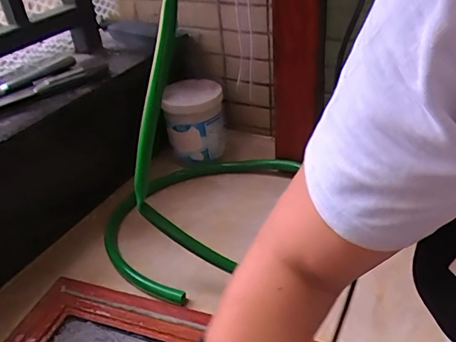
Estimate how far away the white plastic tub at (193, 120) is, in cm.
87.3
